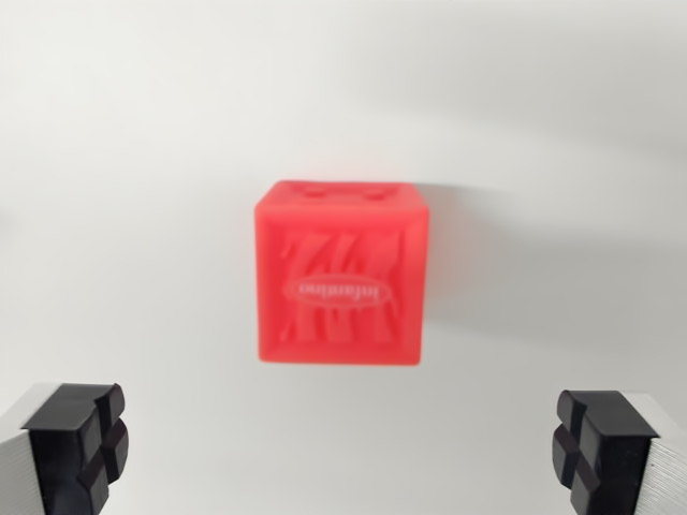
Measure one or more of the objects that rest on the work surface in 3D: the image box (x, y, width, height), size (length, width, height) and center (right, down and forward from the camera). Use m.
- red rubber block: [255, 181, 173, 184], [0.054, 0.052, 0.053], [0.000, 0.001, 0.197] m

